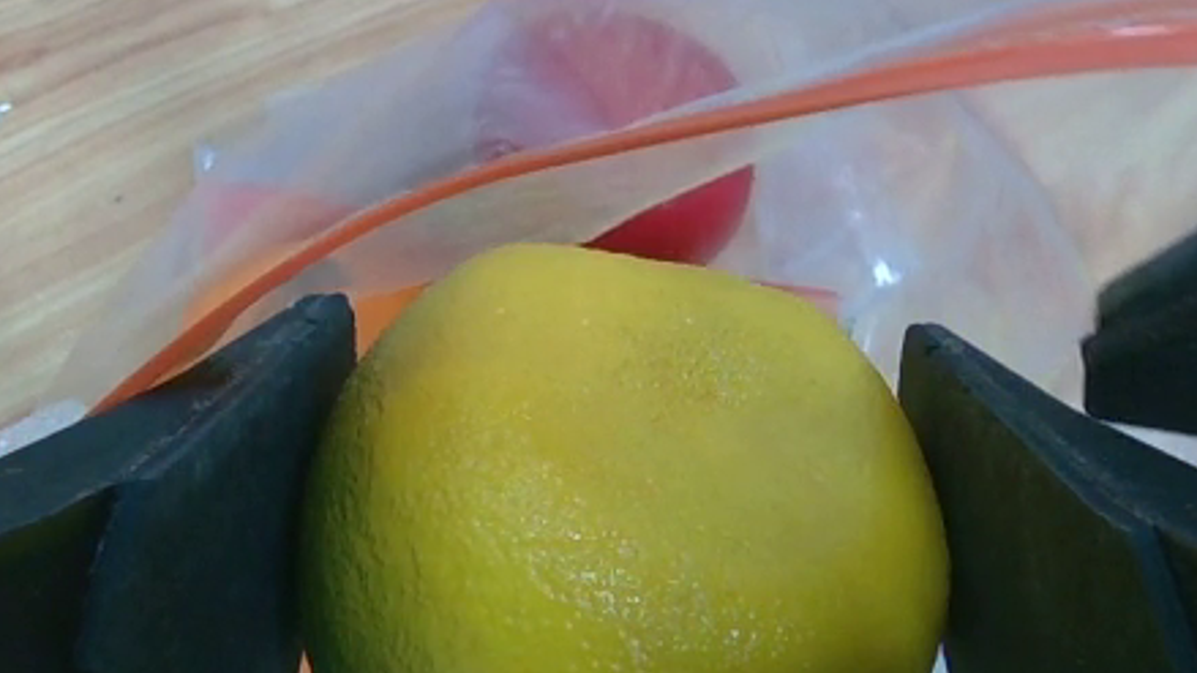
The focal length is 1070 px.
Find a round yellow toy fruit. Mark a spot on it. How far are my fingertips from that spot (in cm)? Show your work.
Where the fingertips would meet: pixel (630, 341), depth ≈ 14.9 cm
Round yellow toy fruit: pixel (623, 578), depth ≈ 9.6 cm
Ahead = object depth − fingertip depth = 9.6 − 14.9 = -5.3 cm
Right of the fingertips ≈ 0.0 cm
Down from the fingertips ≈ 1.5 cm
Straight-line distance = √(ahead² + right² + down²) = √((-5.3)² + 0.0² + 1.5²) = 5.5 cm
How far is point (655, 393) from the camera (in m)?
0.108
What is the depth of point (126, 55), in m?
0.308
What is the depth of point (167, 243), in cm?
28.9
